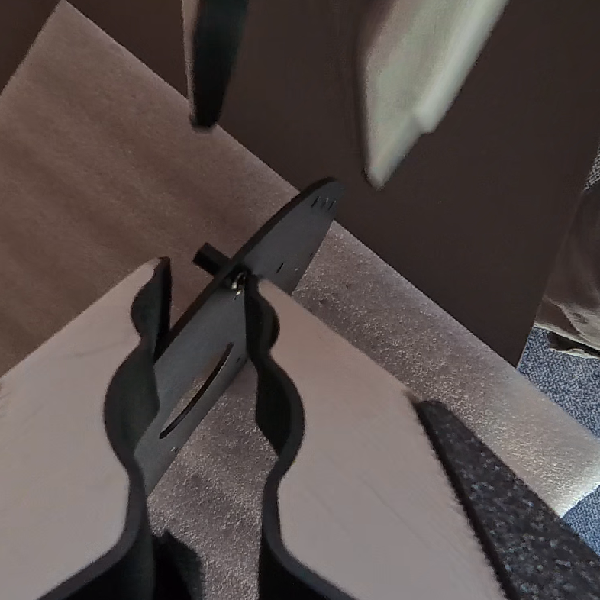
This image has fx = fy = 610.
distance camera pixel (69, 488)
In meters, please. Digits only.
0.074
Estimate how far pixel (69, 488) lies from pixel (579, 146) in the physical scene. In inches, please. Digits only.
9.9
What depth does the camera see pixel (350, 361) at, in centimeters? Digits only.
10.4
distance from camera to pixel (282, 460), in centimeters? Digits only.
8.5
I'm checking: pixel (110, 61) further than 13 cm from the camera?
Yes.
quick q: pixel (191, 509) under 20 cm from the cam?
No.
